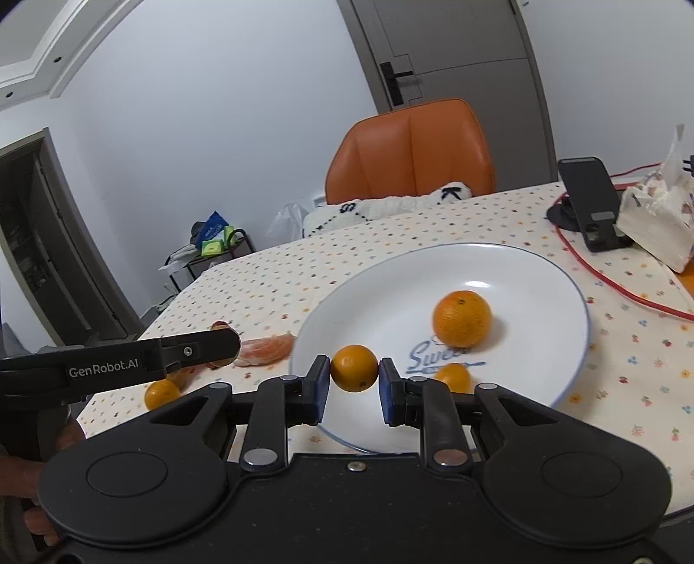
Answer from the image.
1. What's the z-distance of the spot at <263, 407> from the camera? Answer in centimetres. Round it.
Estimated at 8 centimetres.
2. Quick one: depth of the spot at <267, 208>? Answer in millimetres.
It's about 1862 millimetres away.
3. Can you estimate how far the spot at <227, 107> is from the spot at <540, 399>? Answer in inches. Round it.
Around 77 inches, point to point.
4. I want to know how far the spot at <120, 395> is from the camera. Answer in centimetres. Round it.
Roughly 32 centimetres from the viewpoint.
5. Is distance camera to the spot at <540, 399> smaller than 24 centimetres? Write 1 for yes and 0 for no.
1
